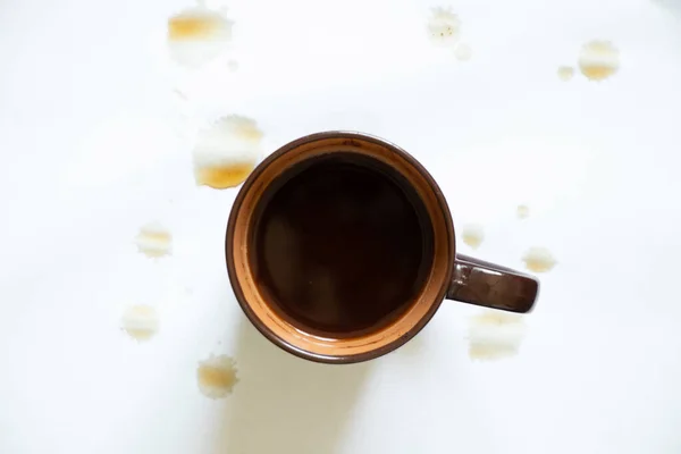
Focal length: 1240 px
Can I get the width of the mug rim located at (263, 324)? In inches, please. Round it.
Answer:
Around 3 in, I'd say.
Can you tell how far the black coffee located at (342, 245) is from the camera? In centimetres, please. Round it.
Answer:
Estimated at 48 cm.
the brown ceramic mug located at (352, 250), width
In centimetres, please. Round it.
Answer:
I'd estimate 9 cm.
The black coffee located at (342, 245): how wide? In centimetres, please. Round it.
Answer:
It measures about 7 cm.
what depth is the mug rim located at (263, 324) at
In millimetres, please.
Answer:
I'd say 444 mm.
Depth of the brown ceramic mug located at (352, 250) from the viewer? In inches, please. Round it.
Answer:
Maybe 19 in.
